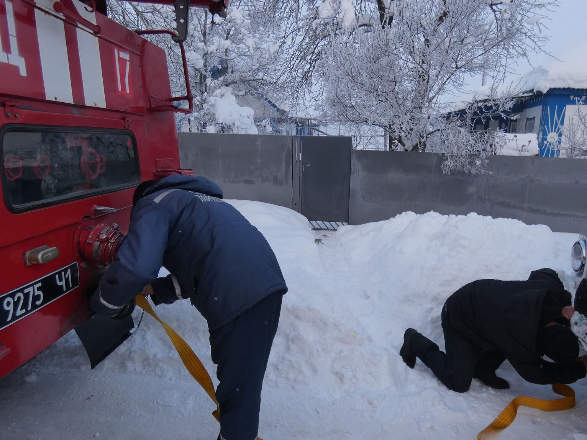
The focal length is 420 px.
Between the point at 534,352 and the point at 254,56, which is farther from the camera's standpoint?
the point at 254,56

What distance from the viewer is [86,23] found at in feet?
8.48

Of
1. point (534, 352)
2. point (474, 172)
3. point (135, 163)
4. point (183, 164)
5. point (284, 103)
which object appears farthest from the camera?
point (284, 103)

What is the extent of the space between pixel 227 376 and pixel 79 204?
138 centimetres

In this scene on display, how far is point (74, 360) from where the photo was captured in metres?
3.51

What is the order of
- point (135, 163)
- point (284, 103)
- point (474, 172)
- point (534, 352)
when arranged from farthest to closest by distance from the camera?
point (284, 103) → point (474, 172) → point (135, 163) → point (534, 352)

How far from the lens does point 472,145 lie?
7.91 metres

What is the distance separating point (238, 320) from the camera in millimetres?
2144

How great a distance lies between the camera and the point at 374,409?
9.77 ft

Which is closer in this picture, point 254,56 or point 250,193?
point 250,193

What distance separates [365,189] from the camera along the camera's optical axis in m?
8.76

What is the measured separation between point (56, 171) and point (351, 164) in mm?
6784

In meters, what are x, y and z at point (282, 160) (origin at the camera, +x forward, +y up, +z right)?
(8.98, 1.24, -0.21)

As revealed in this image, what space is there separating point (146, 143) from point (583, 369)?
3554 mm

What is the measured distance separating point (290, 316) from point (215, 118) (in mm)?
9511

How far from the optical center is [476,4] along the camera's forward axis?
7.62 metres

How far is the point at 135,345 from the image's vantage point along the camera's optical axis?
3.59 m

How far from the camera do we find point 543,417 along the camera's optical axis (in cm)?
277

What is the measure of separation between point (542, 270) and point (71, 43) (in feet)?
11.5

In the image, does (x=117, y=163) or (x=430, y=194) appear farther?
(x=430, y=194)

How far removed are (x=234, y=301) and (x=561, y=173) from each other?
26.6 ft

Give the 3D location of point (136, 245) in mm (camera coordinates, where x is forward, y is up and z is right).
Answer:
(2117, -128, -764)

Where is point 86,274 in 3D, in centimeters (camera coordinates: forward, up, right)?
(265, -33, -126)
